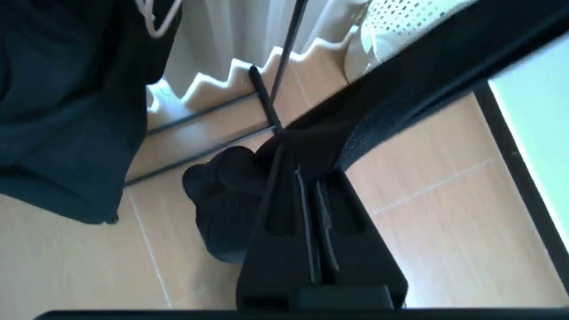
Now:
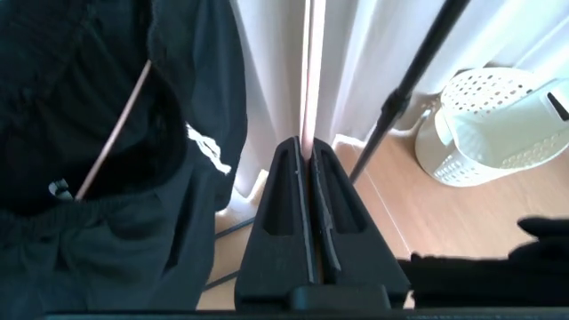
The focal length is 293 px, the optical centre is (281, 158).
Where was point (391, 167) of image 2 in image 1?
[321, 79]
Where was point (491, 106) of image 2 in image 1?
[412, 27]
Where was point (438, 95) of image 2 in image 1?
[365, 6]
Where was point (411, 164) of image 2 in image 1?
[339, 78]
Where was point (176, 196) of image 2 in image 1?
[98, 11]
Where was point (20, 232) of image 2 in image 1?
out of view
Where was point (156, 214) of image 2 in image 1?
[79, 15]
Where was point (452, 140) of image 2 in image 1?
[371, 48]
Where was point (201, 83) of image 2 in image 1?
out of view
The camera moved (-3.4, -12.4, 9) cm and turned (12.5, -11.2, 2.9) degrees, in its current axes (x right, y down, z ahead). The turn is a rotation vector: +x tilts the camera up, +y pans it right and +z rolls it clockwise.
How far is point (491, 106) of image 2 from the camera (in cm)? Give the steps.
Match in image 1: (412, 27)
Lens distortion: small
With the camera's turn undone = (412, 27) rotated by (-12.5, 11.2, -2.9) degrees = (469, 80)
Shift in y = 80 - 106 = -26 px
Pixels from centre = 80 - 158 = -78 px
Depth = (focal length * move down - pixels from centre * move ahead) / shift = (293 * (-12.4) - (-78) * 9) / (-26) = (-3633.2 - (-702)) / (-26) = -2931.2 / (-26) = 112.7 cm
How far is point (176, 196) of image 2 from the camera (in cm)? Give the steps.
Match in image 1: (98, 11)
Lens distortion: small
With the camera's turn undone = (98, 11) rotated by (-12.5, 11.2, -2.9) degrees = (175, 100)
Shift in y = 100 - 196 = -96 px
Pixels from centre = 100 - 158 = -58 px
Depth = (focal length * move down - pixels from centre * move ahead) / shift = (293 * (-12.4) - (-58) * 9) / (-96) = (-3633.2 - (-522)) / (-96) = -3111.2 / (-96) = 32.4 cm
